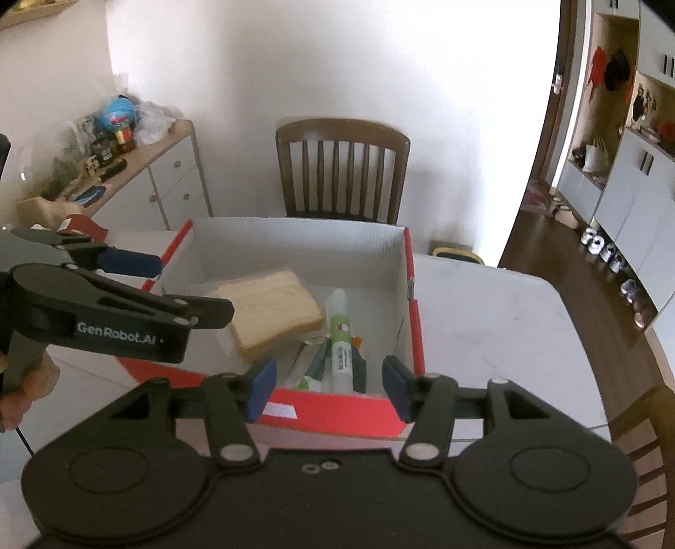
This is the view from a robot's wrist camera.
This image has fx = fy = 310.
The photo places the point at (86,412) at a depth of 28.2 cm.
From where the picture was taken, the point at (508,476) is about 4.4 cm away.
For the point at (106,248) versus the point at (297,186), the deeper object is the point at (297,186).
